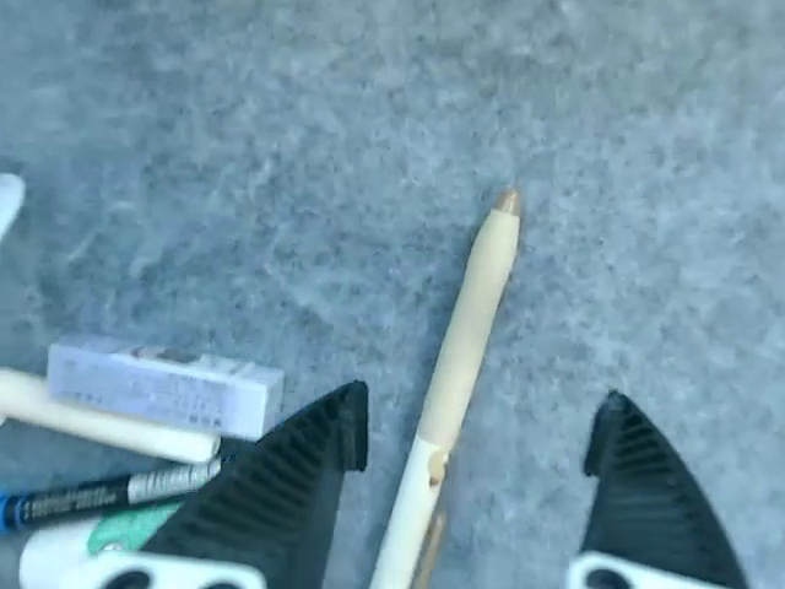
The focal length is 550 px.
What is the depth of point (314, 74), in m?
0.146
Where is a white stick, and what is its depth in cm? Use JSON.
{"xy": [92, 419], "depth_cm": 15.4}
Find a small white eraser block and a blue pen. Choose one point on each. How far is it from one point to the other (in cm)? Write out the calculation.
Small white eraser block: at (166, 382), depth ≈ 15.0 cm
Blue pen: at (99, 497), depth ≈ 15.9 cm
Difference across the image ≈ 4.1 cm
Depth difference = 15.9 − 15.0 = 0.9 cm
Distance = √(difference across the image² + depth difference²) = √(4.1² + 0.9²) = 4.2 cm
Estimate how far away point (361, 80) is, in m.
0.146
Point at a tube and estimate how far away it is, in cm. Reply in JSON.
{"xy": [68, 545], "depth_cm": 15.9}
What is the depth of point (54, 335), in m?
0.162
